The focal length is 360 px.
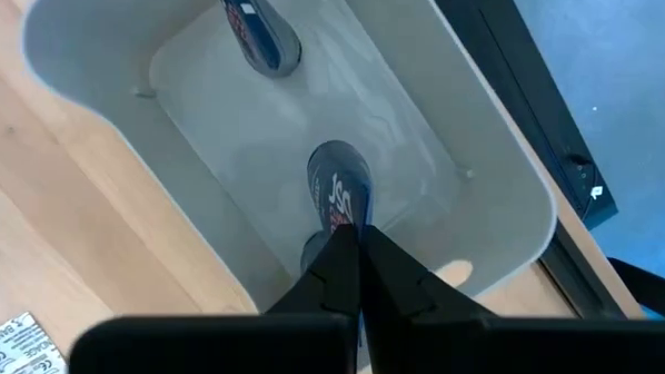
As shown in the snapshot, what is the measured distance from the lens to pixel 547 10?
3.184 ft

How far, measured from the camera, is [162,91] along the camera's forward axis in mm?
210

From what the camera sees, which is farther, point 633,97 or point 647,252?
point 647,252

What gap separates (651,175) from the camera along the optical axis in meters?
1.077

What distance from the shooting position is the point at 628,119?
1041 millimetres

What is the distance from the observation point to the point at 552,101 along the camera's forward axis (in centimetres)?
55.6

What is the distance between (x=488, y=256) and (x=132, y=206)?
205 mm

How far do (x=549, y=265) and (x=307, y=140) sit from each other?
0.163 meters

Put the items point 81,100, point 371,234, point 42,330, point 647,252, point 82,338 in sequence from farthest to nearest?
point 647,252
point 42,330
point 81,100
point 371,234
point 82,338

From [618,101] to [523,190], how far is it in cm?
116.6

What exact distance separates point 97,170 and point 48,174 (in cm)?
3.1

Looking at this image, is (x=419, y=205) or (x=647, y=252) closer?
(x=419, y=205)

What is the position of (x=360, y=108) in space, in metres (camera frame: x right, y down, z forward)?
(0.017, -0.046, 0.213)

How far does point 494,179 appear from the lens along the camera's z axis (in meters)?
0.178

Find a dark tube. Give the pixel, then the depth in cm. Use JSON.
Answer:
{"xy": [338, 192], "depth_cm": 13.2}

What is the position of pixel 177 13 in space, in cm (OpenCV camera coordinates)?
(-8.3, -9.2, 18.8)

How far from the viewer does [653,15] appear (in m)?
0.986

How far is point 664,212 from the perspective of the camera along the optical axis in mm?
1101
